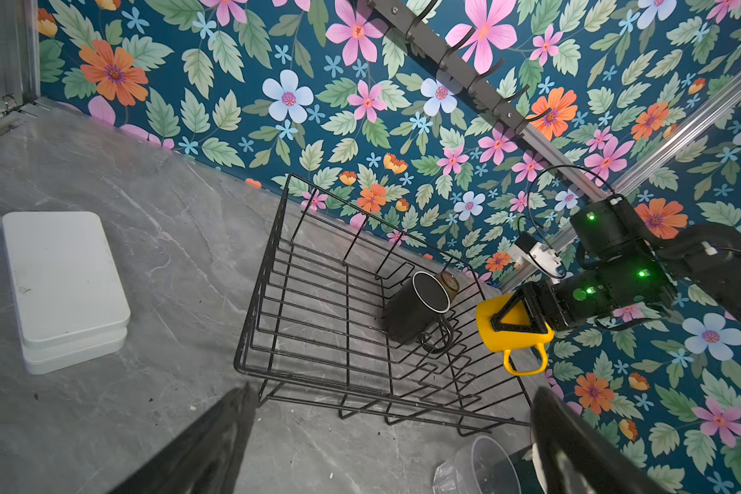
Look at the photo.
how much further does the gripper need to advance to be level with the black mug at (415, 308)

30.9 centimeters

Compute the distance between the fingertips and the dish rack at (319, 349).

37.3 centimeters

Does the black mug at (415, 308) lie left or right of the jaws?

Right

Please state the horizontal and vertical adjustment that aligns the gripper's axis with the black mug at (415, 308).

4.2 centimeters right, 21.1 centimeters down

